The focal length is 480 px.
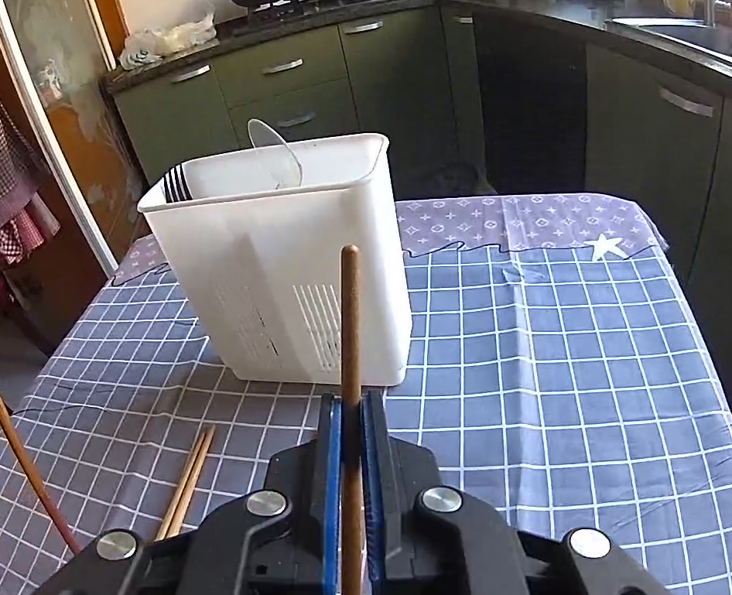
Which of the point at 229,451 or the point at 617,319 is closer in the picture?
the point at 229,451

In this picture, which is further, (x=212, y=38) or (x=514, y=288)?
(x=212, y=38)

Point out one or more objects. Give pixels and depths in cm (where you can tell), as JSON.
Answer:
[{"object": "darker chopstick", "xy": [349, 327]}, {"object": "holder", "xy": [285, 265], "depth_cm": 26.0}]

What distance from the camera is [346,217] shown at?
230 mm

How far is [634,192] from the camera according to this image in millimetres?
900

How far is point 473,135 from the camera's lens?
5.697 ft

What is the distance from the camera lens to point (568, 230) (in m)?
0.419

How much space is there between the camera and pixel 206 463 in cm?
29.8

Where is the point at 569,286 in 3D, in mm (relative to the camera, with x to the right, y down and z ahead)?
(165, -9, 364)

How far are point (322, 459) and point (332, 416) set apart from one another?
0.64 inches

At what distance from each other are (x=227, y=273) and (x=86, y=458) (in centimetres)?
20.1

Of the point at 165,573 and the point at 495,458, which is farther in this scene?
the point at 495,458

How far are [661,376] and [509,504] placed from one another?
0.473 feet

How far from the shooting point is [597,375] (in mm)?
294

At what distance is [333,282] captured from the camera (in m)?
0.262

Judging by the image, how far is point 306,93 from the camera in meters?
1.665

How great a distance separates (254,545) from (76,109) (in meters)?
1.587

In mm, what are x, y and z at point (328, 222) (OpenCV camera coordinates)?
(-18, -37, 234)
